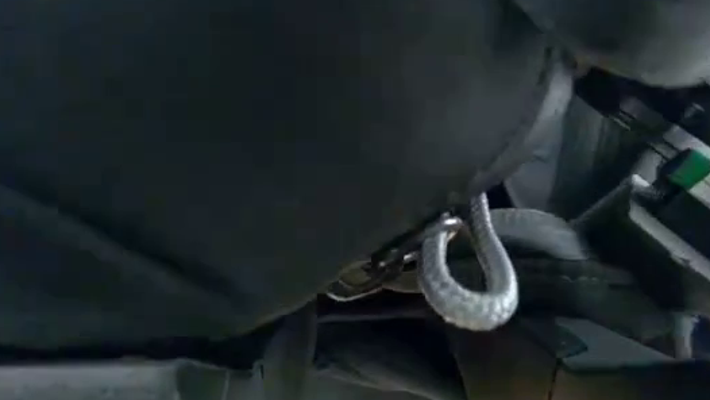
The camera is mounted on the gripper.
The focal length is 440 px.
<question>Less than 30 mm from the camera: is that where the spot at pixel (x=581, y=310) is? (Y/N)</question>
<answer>N</answer>
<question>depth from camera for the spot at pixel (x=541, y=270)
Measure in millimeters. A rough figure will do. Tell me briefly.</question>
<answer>The depth is 78 mm.</answer>
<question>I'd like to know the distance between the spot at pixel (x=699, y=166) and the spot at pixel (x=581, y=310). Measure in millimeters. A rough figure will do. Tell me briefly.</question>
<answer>It's about 32 mm.</answer>
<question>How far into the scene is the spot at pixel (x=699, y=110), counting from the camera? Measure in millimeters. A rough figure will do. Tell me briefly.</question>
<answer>The depth is 80 mm.</answer>
